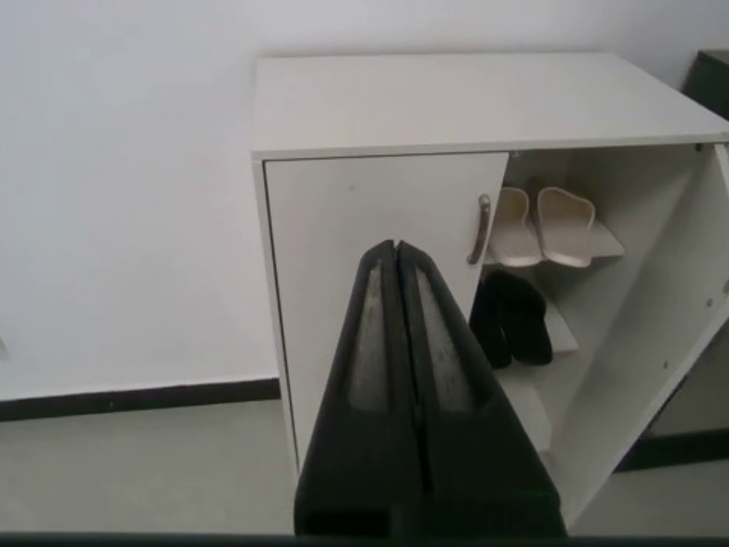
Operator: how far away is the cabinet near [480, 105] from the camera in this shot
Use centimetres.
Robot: 56.2 centimetres
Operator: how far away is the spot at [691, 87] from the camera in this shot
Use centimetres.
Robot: 79.4 centimetres
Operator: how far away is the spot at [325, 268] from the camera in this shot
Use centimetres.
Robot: 55.3 centimetres
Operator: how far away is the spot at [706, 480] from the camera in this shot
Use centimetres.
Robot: 112.5 centimetres
